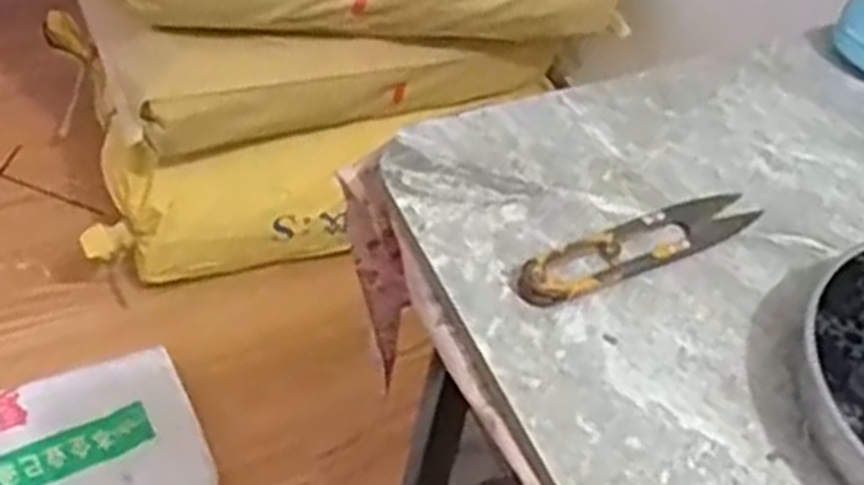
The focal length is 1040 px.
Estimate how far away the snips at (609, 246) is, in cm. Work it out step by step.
Edges: (523, 300), (759, 211)
True size ≈ 10.5 cm
Size in pixels = √((759 − 523)² + (300 − 211)²) = 252 px
Distance = focal length × true size ÷ size in pixels = 1040 × 10.5 ÷ 252 = 43.3 cm
